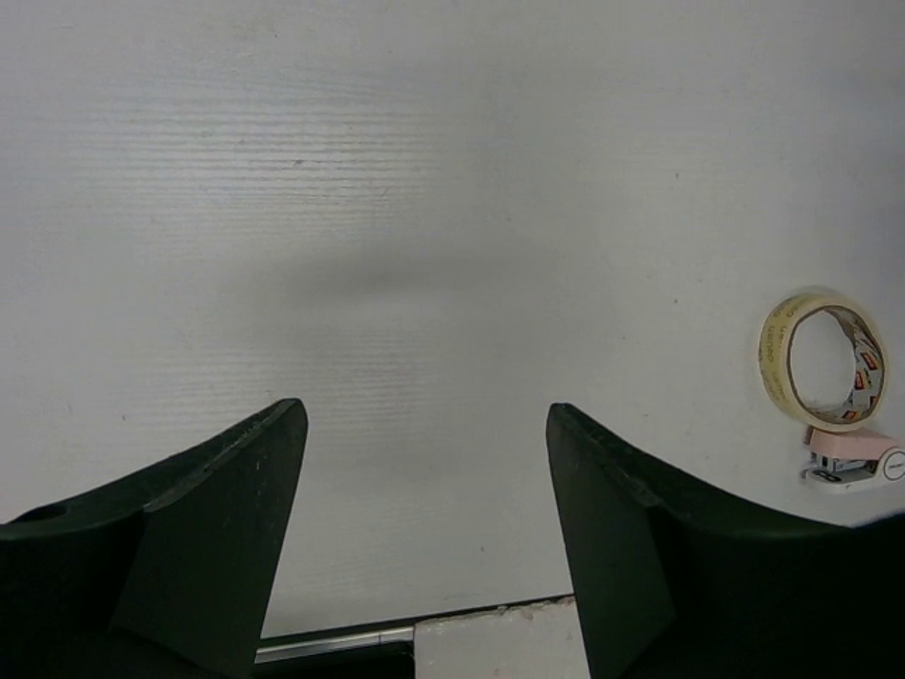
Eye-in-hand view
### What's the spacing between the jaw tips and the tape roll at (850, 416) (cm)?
35.7 centimeters in a straight line.

